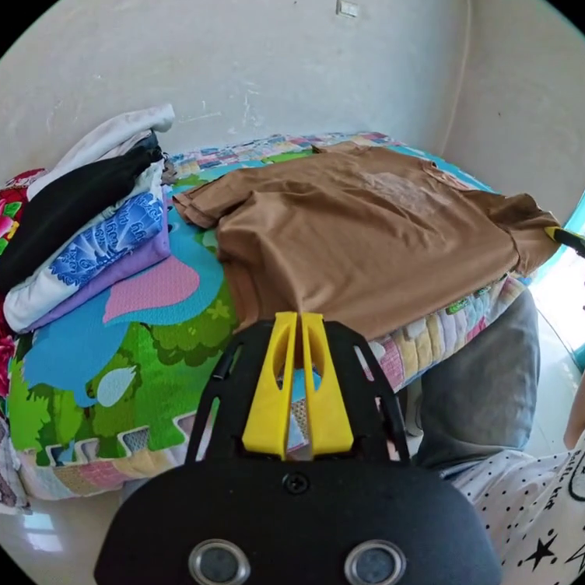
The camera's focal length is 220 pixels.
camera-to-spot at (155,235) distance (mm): 281
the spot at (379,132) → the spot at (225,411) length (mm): 1463
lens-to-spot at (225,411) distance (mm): 66
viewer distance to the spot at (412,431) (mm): 598
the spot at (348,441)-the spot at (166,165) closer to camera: spot at (348,441)
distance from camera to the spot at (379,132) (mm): 1025
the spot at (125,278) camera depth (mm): 316
